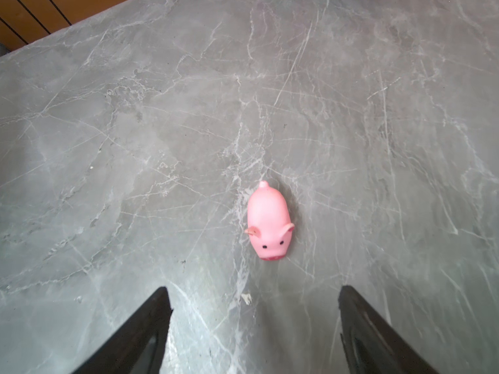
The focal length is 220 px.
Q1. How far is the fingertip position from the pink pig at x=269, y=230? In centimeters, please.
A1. 5.2

